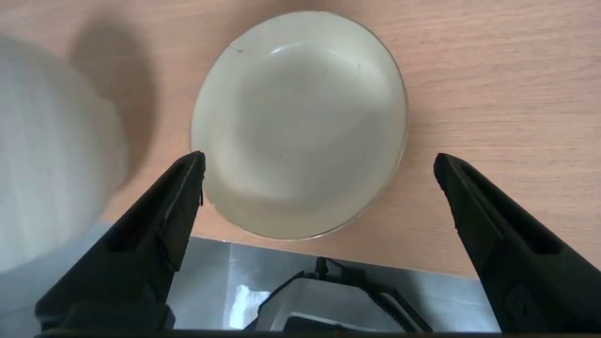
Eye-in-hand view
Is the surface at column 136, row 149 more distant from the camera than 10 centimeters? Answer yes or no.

yes

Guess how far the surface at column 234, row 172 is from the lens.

22.7 centimeters

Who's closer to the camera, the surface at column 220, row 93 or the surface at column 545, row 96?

the surface at column 545, row 96

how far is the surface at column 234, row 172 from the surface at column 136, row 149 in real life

12.9 centimeters

